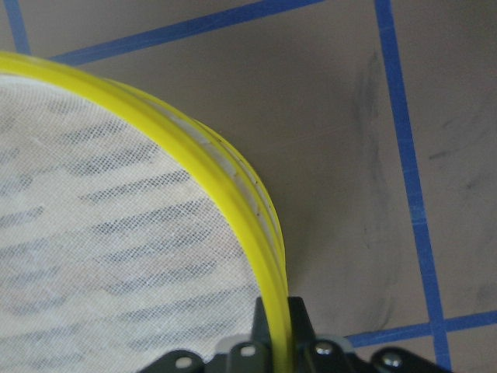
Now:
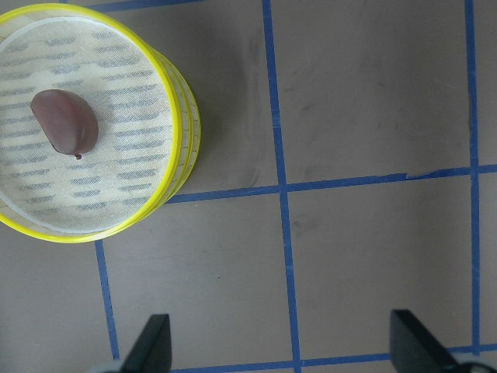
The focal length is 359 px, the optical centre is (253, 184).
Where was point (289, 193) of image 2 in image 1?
[450, 335]
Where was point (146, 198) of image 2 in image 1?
out of view
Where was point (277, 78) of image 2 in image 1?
[414, 136]
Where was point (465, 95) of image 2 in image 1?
out of view
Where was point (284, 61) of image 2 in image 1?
[425, 106]
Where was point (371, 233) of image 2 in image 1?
out of view
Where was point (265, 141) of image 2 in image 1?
[401, 250]
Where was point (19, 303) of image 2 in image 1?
out of view
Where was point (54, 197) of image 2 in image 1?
out of view
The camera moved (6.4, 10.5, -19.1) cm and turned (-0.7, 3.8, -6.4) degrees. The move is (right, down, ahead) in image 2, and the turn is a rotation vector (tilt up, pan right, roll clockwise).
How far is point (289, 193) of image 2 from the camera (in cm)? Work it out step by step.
Match in image 1: (450, 335)
Lens distortion: small
Without the rotation = (450, 335) rotated by (0.7, -3.8, 6.4) degrees = (402, 344)
Parallax in y = 344 - 193 = 151 px
Pixels from centre = 344 - 184 = 160 px
Depth = (focal length · move down - pixels from centre · move ahead) / parallax = (359 · 10.5 - 160 · (-19.1)) / 151 = (3769.5 - (-3056)) / 151 = 6825.5 / 151 = 45.2 cm
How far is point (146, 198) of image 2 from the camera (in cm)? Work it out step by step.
Match in image 1: out of view, so can't triangulate
Depth by eye ≈ 37.0 cm
